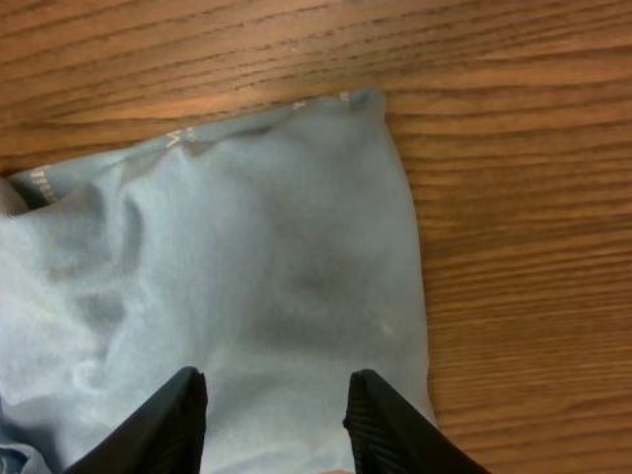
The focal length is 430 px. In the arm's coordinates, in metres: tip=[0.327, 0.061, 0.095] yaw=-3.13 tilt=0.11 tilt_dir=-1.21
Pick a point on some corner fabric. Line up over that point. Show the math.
Corner fabric: at (207, 249)
Where the gripper would land: (285, 247)
Error right in the image ~ -0.034 m
Error up in the image ~ -0.002 m
Image right, in the arm's axes = (cos(yaw), sin(yaw)) = (cos(-3.13), sin(-3.13)) = (-1.000, -0.012)
Image up, in the arm's axes = (-sin(yaw), cos(yaw)) = (0.012, -1.000)
Move = error right * image right + error up * image up = -0.034 * (-1.000, -0.012) + (-0.002) * (0.012, -1.000) = (0.034, 0.002) m
Target = tip + move = (0.327, 0.061) + (0.034, 0.002) = (0.361, 0.063) m
Distance to move = sqrt(0.034**2 + 0.002**2) = 0.034 m
Lined up already (within 0.02 m)? 0.034 >= 0.02, so no
